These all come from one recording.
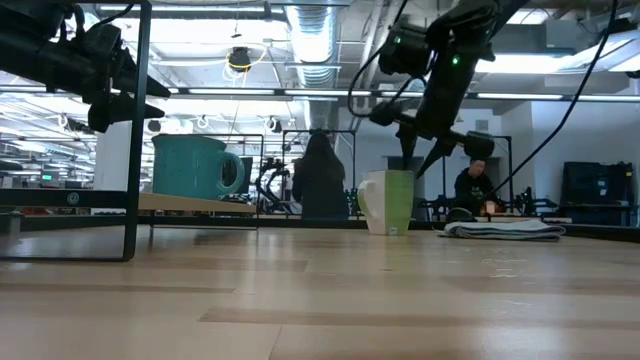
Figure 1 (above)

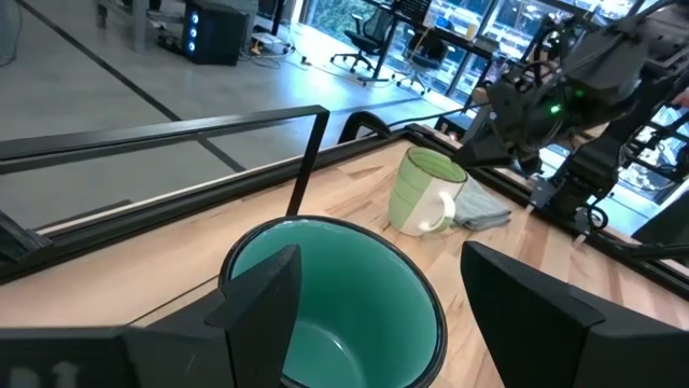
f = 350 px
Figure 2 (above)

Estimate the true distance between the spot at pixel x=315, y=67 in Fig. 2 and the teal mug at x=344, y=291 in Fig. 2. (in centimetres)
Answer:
about 449.6 cm
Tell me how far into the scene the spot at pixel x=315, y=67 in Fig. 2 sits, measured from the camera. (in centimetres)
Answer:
about 437.2 cm
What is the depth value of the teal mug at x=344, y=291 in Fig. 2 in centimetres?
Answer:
about 22.6 cm
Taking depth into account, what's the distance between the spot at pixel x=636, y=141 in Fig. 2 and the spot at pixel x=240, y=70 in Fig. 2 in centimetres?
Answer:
about 335.7 cm
